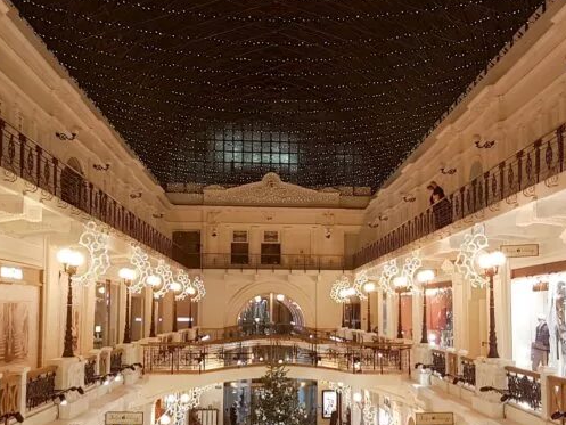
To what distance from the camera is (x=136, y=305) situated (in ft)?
114

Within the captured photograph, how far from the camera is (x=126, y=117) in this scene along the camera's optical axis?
31.6 metres

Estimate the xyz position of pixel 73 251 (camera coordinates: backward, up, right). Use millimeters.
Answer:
(-12940, -671, -3610)

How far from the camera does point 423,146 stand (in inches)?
1200

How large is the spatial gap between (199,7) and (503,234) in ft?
49.4

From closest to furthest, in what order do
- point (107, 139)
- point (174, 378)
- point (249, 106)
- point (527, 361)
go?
point (527, 361), point (174, 378), point (107, 139), point (249, 106)

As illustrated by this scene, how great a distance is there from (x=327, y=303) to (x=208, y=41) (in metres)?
21.0

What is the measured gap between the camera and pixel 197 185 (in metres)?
48.6

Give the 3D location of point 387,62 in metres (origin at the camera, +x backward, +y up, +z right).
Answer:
(-26.93, 5.42, 3.79)

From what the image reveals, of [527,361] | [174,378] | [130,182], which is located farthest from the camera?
[130,182]

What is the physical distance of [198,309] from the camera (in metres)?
46.8

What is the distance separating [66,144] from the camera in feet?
76.6

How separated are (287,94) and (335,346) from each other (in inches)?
689

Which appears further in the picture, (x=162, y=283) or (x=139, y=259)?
(x=162, y=283)

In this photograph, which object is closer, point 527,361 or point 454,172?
point 527,361

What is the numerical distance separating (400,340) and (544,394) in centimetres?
1659

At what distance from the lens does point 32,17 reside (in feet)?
65.5

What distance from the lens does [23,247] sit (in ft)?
57.7

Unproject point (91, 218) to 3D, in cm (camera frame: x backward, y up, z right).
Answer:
(-1764, -14, -449)

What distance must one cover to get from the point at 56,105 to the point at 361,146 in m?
25.1

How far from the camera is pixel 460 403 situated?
1472cm

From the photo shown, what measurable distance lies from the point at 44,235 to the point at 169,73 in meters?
15.3

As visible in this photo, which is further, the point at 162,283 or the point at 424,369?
the point at 162,283
